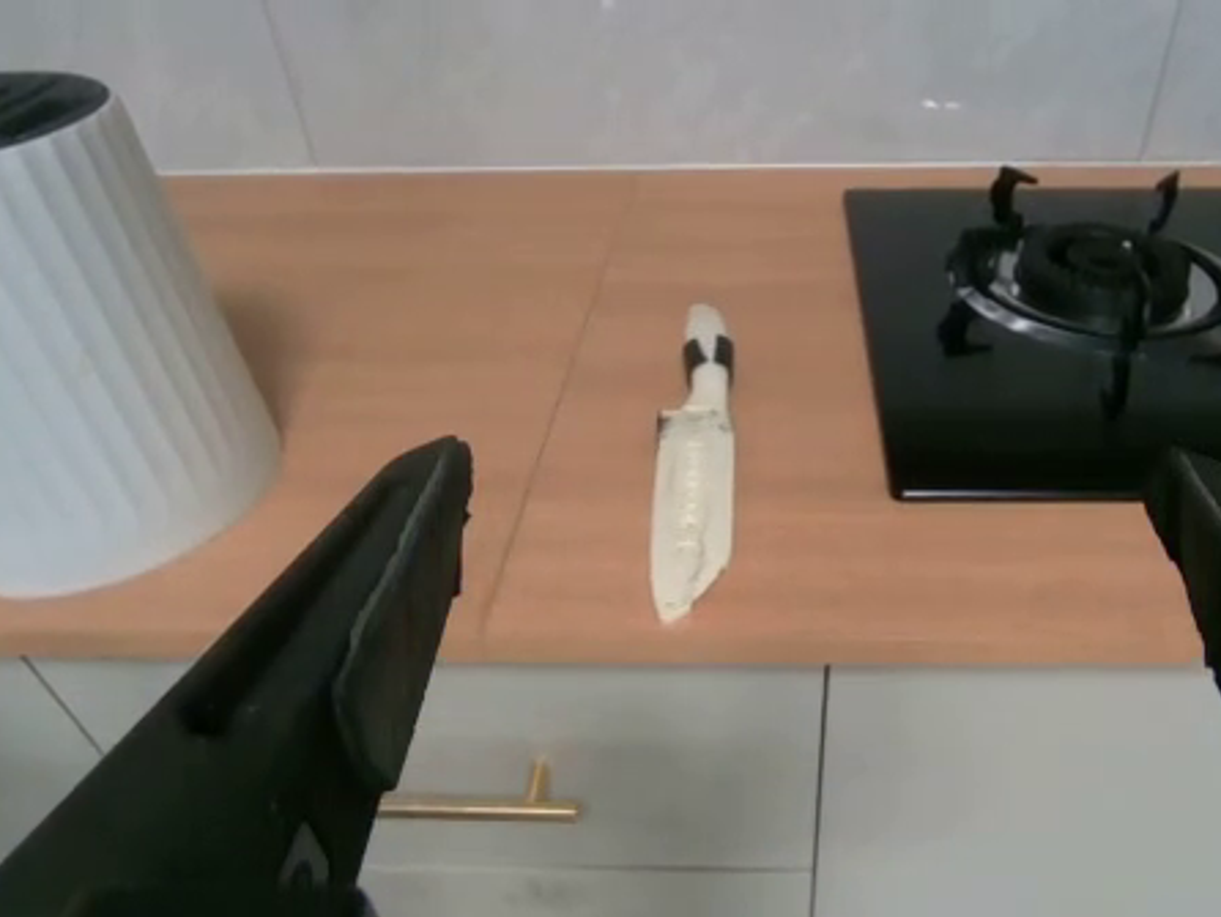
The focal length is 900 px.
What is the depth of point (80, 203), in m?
0.352
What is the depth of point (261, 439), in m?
0.464
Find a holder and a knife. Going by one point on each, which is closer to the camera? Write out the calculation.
Holder: at (50, 329), depth: about 36.1 cm
Knife: at (691, 461), depth: about 46.5 cm
Compare the depths: 36.1 < 46.5
Answer: holder
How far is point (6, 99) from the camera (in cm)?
37.5
